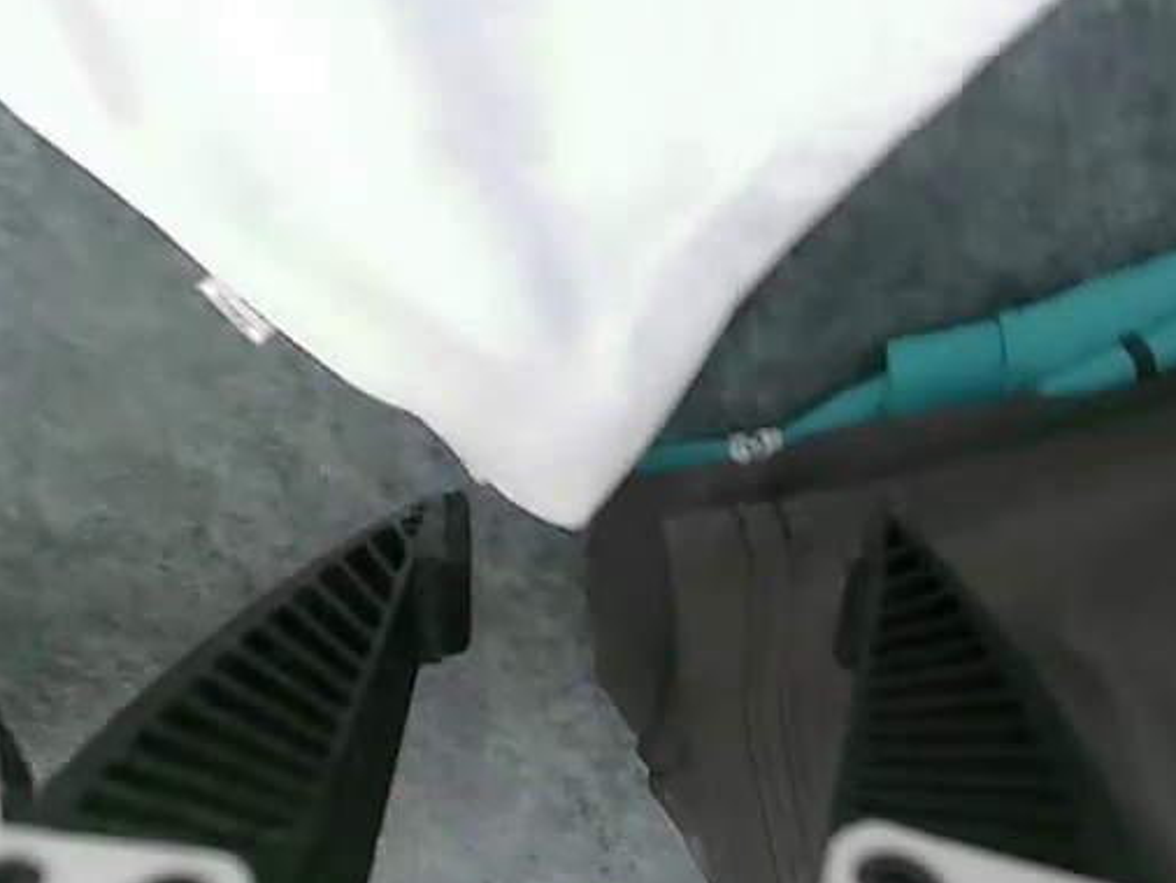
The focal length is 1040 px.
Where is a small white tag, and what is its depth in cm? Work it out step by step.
Pixel: (240, 310)
Endpoints: (205, 278), (267, 340)
Span in the image = √((267 − 205)² + (340 − 278)²) = 88 px
True span ≈ 1.6 cm
Depth = focal length × true span / span in the image = 1040 × 1.6 / 88 = 18.9 cm
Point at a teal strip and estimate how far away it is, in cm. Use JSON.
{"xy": [1074, 342], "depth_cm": 19.6}
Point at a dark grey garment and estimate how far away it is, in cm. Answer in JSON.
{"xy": [981, 496], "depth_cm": 18.2}
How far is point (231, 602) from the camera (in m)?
0.23
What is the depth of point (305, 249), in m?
0.19
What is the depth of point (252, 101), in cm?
18.3
